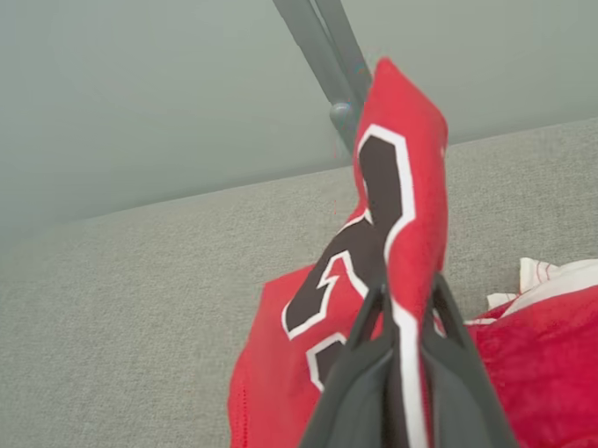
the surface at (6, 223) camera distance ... 951 mm
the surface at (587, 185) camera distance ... 239 mm
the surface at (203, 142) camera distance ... 674 mm
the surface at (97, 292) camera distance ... 388 mm
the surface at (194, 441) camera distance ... 262 mm
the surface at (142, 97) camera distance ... 628 mm
